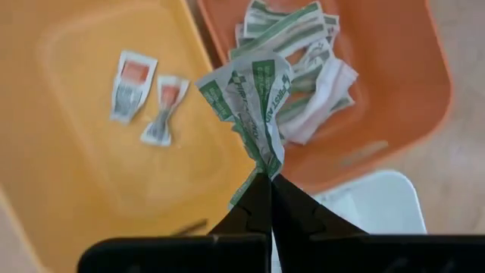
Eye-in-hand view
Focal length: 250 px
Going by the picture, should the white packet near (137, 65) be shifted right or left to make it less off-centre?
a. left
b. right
b. right
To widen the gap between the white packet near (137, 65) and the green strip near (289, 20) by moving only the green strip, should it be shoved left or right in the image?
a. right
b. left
a. right
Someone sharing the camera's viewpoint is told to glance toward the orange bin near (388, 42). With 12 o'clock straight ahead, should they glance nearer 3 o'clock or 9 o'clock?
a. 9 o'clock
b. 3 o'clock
b. 3 o'clock
